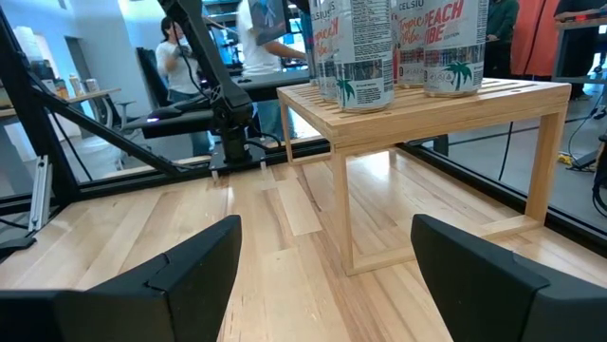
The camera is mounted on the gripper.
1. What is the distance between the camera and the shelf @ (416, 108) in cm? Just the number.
28.9
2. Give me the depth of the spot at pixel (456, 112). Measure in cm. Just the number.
28.9
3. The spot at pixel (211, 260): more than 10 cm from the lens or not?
no
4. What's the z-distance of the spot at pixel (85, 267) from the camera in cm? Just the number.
41.7
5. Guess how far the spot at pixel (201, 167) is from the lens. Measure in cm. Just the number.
68.0
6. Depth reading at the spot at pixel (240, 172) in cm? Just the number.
68.6
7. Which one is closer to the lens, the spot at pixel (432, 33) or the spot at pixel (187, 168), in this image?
spot at pixel (432, 33)
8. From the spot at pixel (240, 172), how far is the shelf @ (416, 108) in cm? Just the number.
46.9
